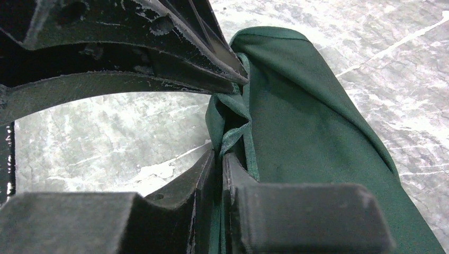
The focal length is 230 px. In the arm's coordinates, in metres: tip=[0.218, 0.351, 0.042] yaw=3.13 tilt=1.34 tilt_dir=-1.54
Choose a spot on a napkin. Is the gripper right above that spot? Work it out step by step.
Napkin: pixel (307, 132)
Where the gripper would land: (228, 169)
Error right in the picture ≈ 0.061 m
Error up in the picture ≈ 0.025 m
Picture right, in the arm's axes = (cos(yaw), sin(yaw)) = (cos(3.13), sin(3.13)) = (-1.000, 0.012)
Picture up, in the arm's axes = (-sin(yaw), cos(yaw)) = (-0.012, -1.000)
Move = error right * picture right + error up * picture up = 0.061 * (-1.000, 0.012) + 0.025 * (-0.012, -1.000) = (-0.061, -0.024) m
Goal = tip + move = (0.218, 0.351) + (-0.061, -0.024) = (0.157, 0.327) m
Distance to move = sqrt((-0.061)^2 + (-0.024)^2) = 0.066 m
Lined up (within 0.02 m)? 0.066 >= 0.02, so no
